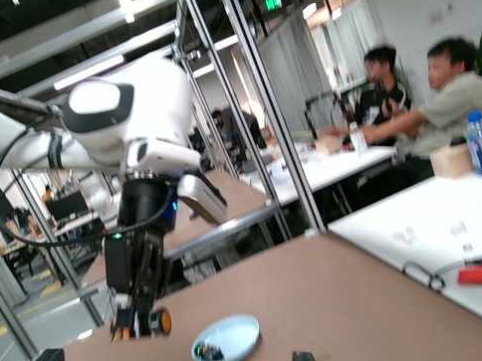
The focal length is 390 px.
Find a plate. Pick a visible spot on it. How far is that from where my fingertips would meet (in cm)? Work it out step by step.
Where the fingertips would meet: at (182, 359), depth ~ 16.4 cm
Plate: at (235, 334), depth ~ 96.8 cm
Forward = object depth - fingertip depth = 96.8 - 16.4 = 80.4 cm
Right of the fingertips ~ 8.1 cm
Down from the fingertips ~ 23.0 cm
Total distance = sqrt(forward**2 + right**2 + down**2) = sqrt(80.4**2 + 8.1**2 + 23.0**2) = 84.0 cm
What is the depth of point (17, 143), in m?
0.568
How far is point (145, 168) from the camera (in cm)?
49.5
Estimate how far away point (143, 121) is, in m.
0.502
